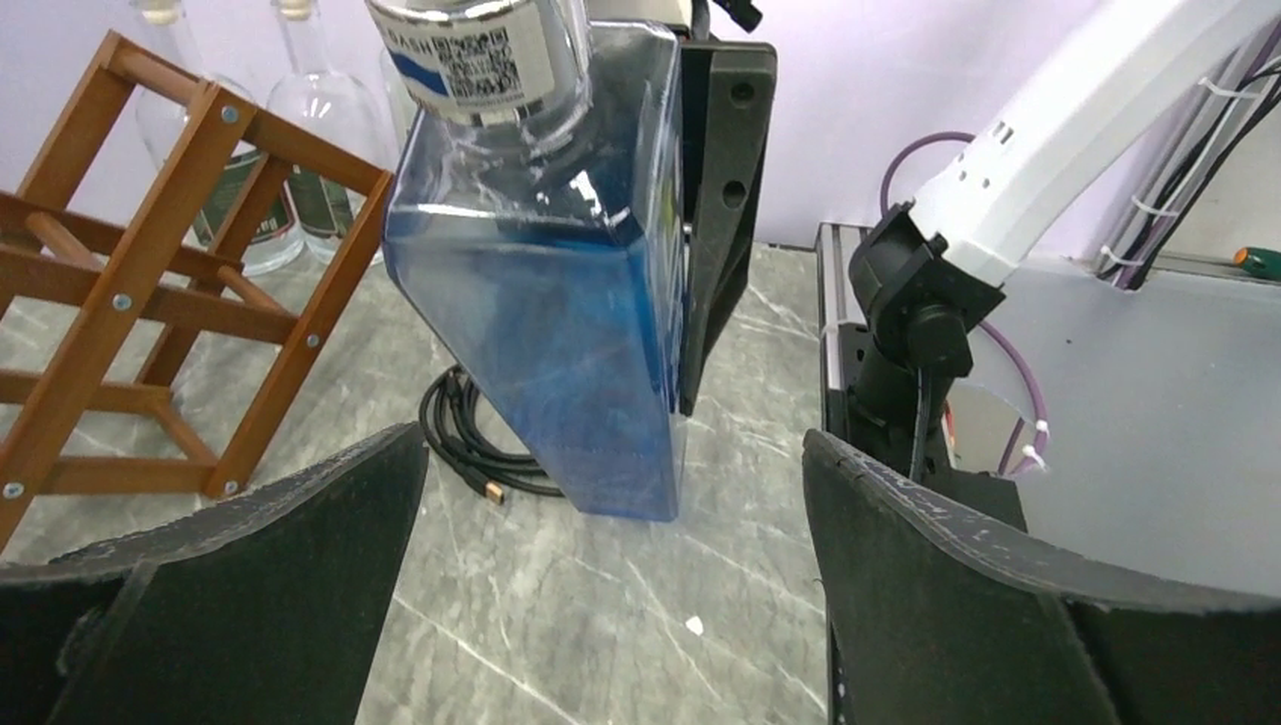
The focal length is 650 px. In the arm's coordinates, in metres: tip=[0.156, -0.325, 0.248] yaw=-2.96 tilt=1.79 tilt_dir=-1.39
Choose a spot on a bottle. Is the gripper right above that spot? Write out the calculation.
Bottle: at (530, 234)
Spot straight below the gripper: (612, 443)
Offset right in the picture ~ -0.014 m
Offset up in the picture ~ 0.002 m
Picture right, in the arm's axes = (cos(yaw), sin(yaw)) = (cos(-2.96), sin(-2.96)) = (-0.984, -0.181)
Picture up, in the arm's axes = (-sin(yaw), cos(yaw)) = (0.181, -0.984)
Move = offset right * picture right + offset up * picture up = -0.014 * (-0.984, -0.181) + 0.002 * (0.181, -0.984) = (0.014, 0.001) m
Target = tip + move = (0.156, -0.325) + (0.014, 0.001) = (0.170, -0.324) m
Length of the move = sqrt(0.014**2 + 0.001**2) = 0.014 m
Lined up (within 0.02 m)? 0.014 < 0.02, so yes
